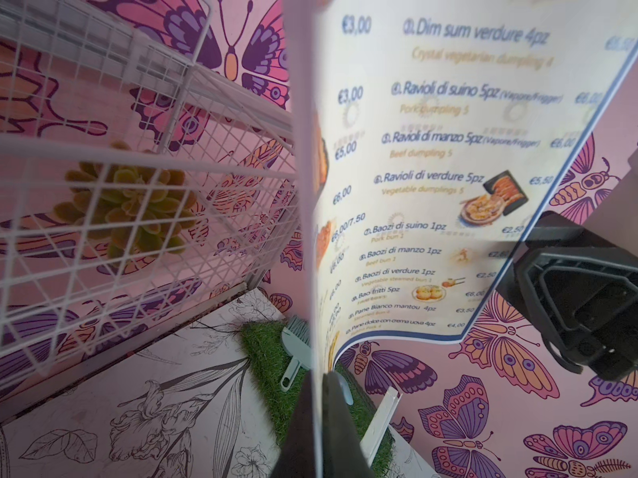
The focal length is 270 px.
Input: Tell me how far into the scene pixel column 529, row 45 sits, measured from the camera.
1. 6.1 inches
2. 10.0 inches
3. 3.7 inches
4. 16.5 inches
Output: 3
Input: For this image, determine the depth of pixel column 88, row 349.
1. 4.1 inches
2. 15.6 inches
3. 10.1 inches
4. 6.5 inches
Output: 2
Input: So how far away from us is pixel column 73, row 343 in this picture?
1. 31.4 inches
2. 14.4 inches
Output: 2
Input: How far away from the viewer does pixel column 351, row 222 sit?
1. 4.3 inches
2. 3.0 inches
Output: 1
